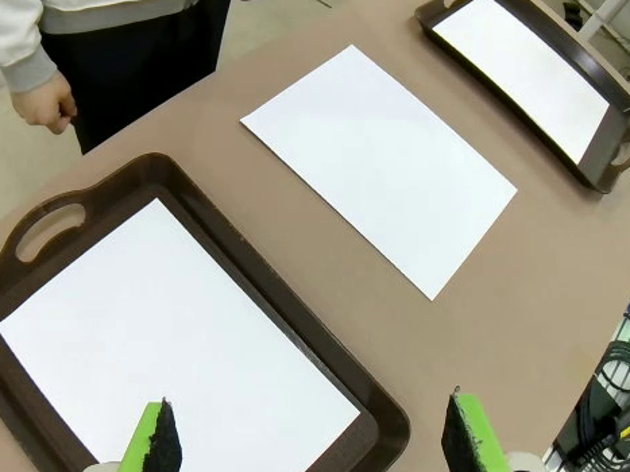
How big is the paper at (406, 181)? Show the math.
Real span ≈ 29.5 cm
Edges: (299, 81), (475, 246)
Span in the image = sqrt((475 - 299)^2 + (246 - 81)^2) = 241 px
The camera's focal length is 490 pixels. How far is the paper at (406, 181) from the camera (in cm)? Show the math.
Depth = focal length * real span / span in the image = 490 * 29.5 / 241 = 60.0 cm
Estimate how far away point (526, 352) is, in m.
0.514
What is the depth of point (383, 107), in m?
0.593
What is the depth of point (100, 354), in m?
0.422
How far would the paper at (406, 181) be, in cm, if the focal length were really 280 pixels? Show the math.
Depth = focal length * real span / span in the image = 280 * 29.5 / 241 = 34.3 cm
